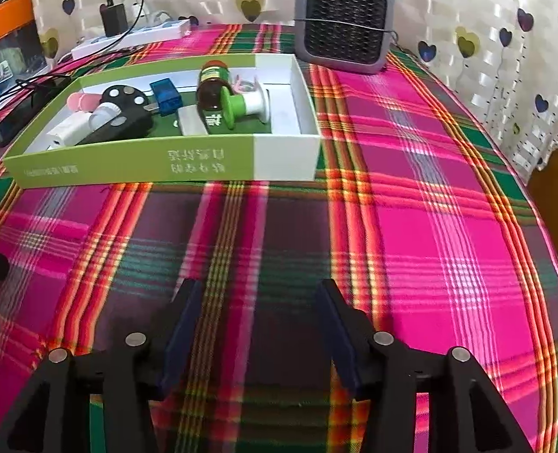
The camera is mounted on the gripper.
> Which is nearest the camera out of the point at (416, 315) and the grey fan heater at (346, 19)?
point at (416, 315)
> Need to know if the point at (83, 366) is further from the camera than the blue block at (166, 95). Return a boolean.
False
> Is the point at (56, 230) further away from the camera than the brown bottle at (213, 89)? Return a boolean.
False
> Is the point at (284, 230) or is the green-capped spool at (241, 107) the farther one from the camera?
green-capped spool at (241, 107)
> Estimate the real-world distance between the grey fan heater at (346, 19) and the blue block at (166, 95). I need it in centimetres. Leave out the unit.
21.5
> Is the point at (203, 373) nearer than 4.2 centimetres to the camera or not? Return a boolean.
False
